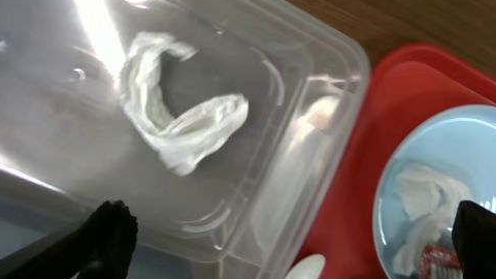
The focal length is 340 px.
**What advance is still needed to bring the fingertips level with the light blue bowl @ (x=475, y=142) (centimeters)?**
18.0 centimeters forward.

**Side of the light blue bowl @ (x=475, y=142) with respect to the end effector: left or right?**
Right for the light blue bowl @ (x=475, y=142).

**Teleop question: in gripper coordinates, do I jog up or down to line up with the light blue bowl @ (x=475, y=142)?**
It's down.

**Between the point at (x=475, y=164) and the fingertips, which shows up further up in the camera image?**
The point at (x=475, y=164) is further up in the camera image.

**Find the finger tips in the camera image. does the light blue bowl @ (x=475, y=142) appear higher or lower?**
The light blue bowl @ (x=475, y=142) is higher in the camera image.

